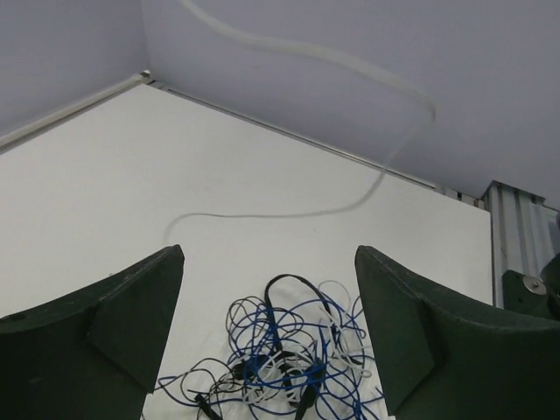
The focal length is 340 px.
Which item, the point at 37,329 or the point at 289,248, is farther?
the point at 289,248

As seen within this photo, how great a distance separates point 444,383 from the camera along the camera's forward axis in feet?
0.24

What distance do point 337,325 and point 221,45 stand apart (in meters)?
0.55

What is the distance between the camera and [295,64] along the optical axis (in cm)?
61.7

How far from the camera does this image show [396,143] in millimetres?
629

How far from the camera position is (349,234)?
480 mm

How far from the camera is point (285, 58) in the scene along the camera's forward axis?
2.024 feet

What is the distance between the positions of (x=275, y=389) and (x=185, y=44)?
651 millimetres

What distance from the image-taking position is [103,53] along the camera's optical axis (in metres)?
0.63

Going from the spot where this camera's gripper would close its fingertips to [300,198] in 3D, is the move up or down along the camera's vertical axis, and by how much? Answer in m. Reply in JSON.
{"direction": "up", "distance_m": 0.042}

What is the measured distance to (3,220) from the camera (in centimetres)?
40.9

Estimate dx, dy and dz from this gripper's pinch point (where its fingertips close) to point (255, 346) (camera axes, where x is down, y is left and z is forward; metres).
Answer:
(0.116, 0.022, 0.195)

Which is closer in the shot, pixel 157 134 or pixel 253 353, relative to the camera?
pixel 253 353

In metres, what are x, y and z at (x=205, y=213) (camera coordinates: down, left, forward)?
(-0.003, 0.106, 0.468)

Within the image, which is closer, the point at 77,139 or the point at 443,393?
the point at 443,393

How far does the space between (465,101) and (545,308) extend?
0.34 metres

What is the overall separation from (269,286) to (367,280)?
0.896ft

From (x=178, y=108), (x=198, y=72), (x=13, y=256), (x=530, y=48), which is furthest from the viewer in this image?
(x=198, y=72)

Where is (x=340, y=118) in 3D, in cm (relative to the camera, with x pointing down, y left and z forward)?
(-18.1, -11.0, 64.3)

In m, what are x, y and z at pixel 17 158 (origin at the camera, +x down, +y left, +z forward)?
(-0.081, 0.382, 0.487)

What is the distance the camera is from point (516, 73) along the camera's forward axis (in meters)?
0.49

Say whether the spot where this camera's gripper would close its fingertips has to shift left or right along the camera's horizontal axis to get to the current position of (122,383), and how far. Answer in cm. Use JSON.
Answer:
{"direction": "left", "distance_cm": 3.9}

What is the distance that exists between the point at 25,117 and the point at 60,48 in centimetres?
12.6

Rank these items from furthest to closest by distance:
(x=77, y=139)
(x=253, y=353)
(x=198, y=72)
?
(x=198, y=72), (x=77, y=139), (x=253, y=353)

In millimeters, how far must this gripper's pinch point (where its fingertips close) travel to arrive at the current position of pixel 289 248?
299

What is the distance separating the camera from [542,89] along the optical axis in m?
0.49

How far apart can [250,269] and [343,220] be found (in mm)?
165
